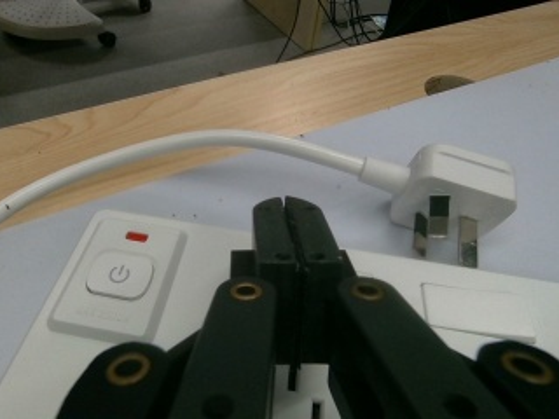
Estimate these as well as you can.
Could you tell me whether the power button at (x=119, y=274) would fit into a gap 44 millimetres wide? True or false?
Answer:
True
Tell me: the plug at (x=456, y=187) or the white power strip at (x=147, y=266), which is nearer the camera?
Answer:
The white power strip
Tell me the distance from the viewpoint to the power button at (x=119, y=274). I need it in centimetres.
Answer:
10.8 centimetres
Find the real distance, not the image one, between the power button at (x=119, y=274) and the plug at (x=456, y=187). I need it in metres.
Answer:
0.115 metres
